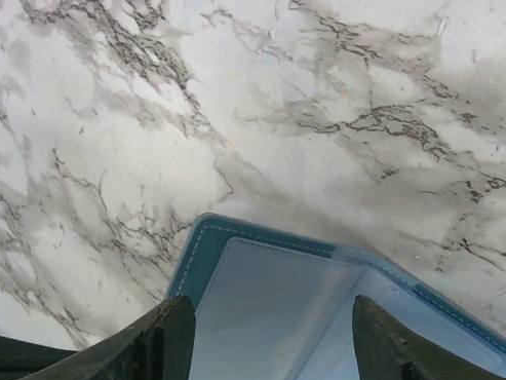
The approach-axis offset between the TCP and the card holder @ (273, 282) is 2 cm.
